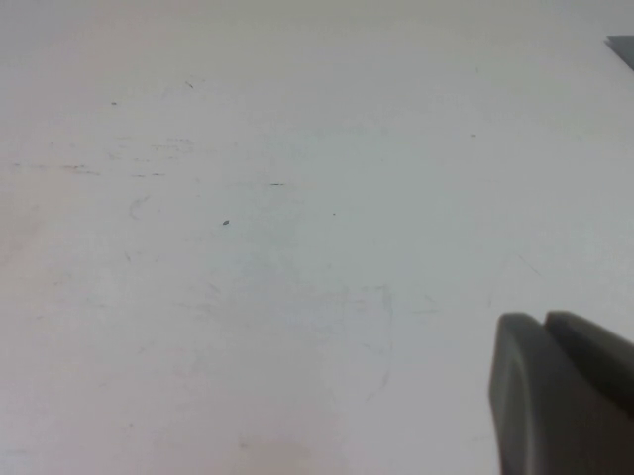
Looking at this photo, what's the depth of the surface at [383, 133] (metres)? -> 0.450 metres
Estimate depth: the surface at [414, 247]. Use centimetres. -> 35.3 centimetres
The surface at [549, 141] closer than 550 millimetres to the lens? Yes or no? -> yes
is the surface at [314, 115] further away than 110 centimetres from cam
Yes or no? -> no
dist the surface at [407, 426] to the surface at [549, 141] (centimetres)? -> 26.8 centimetres
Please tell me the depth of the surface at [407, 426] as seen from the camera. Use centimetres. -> 26.5 centimetres
